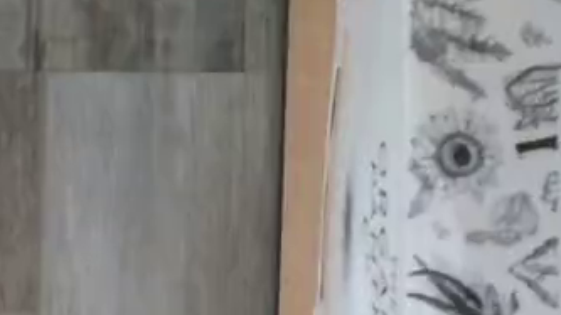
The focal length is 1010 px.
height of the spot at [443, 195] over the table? 18.4 centimeters
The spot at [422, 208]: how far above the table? 18.3 centimeters
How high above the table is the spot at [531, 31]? 18.5 centimeters
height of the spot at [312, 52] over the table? 0.0 centimeters
